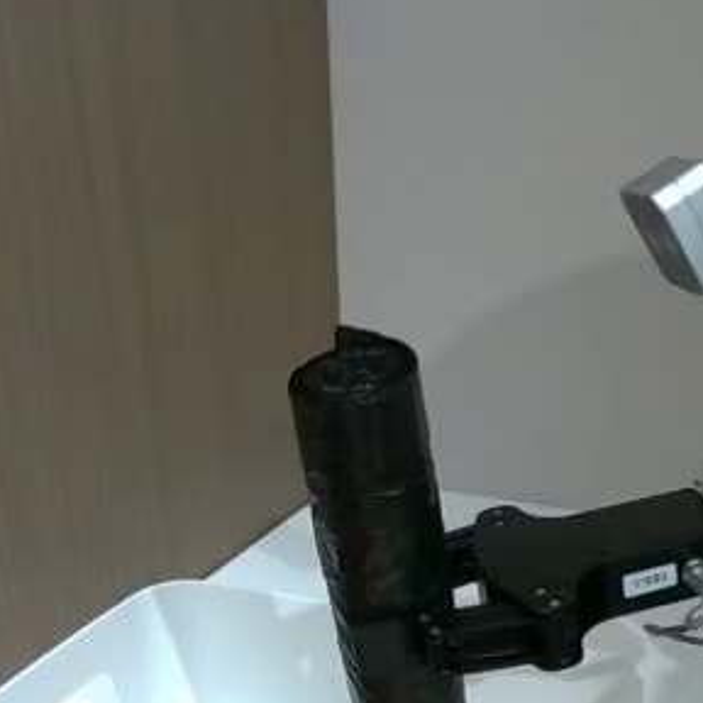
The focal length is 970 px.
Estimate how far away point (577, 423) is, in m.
0.91
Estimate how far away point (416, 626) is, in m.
0.34
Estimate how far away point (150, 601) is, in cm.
55.6
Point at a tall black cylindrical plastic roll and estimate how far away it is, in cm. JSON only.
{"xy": [362, 418], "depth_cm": 30.0}
